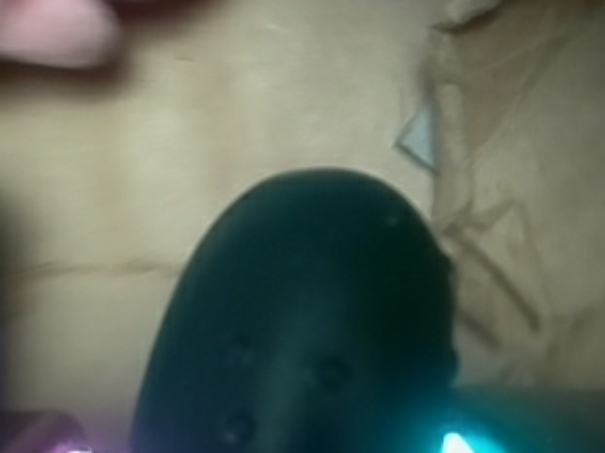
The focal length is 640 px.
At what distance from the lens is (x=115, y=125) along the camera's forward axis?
0.355ft

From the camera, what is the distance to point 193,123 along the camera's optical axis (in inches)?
4.30

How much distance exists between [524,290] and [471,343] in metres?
0.012

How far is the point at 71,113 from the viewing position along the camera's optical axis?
108 millimetres

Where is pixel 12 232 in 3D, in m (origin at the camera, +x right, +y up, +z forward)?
(-0.050, -0.001, 0.106)

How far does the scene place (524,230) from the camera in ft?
0.358

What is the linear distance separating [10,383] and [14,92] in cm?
5.1

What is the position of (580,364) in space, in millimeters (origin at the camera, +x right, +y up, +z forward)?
(46, -23, 109)

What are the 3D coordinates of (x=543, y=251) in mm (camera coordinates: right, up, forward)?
(40, -4, 109)

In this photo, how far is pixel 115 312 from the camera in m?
0.106

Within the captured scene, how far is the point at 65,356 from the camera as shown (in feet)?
0.346

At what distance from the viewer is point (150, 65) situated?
0.109 m

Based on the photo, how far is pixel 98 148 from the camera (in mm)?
108

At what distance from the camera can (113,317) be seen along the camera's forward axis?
0.349 feet
